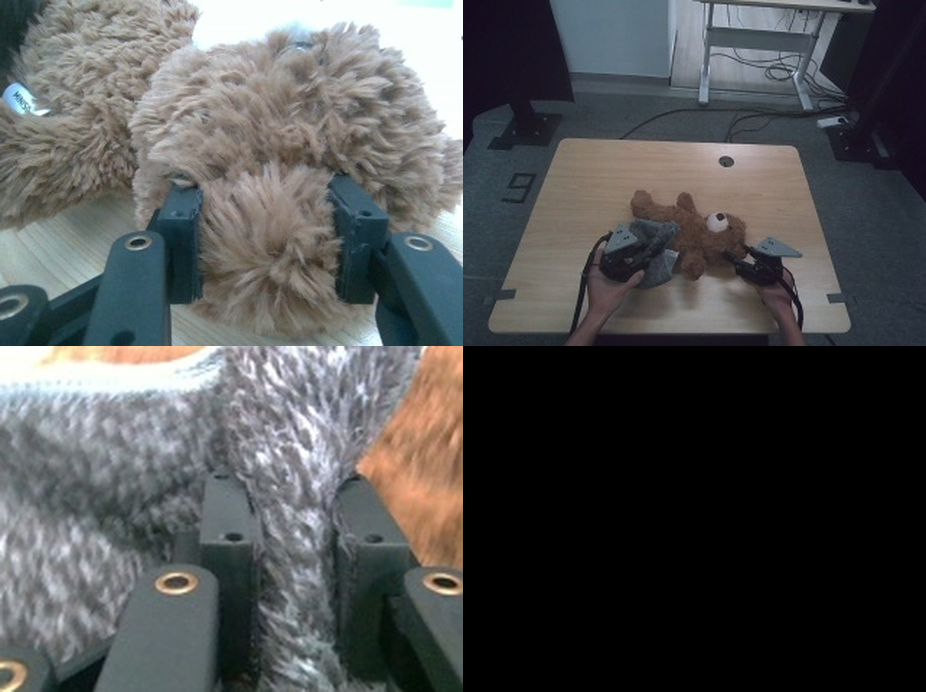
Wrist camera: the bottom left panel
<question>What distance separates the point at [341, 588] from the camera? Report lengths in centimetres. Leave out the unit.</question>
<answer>8.7</answer>
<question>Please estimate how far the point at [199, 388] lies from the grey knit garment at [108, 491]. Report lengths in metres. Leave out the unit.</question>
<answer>0.030</answer>
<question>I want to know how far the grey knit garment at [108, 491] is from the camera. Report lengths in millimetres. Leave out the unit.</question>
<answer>113</answer>
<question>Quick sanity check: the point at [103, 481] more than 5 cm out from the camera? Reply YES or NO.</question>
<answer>YES</answer>
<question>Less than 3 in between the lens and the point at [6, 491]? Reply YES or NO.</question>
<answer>NO</answer>
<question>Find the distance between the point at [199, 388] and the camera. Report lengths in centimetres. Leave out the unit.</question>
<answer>11.1</answer>
